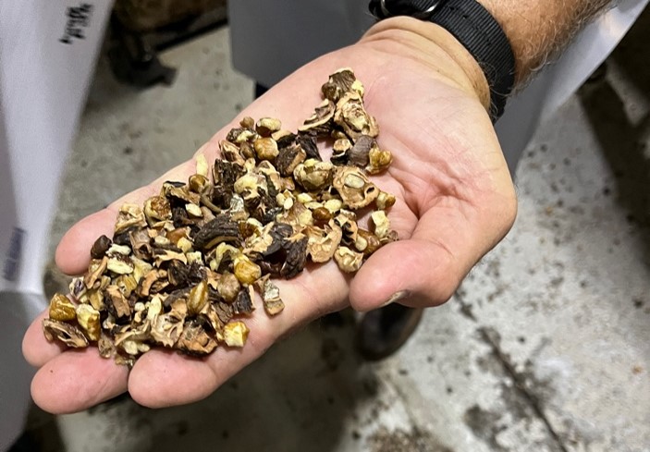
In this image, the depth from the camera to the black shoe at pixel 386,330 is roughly 50.2 in.
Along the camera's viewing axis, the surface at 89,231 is 37.0 in out.
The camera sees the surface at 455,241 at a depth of 33.9 in.
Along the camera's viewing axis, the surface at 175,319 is 34.3 in out.
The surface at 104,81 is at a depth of 60.7 in.
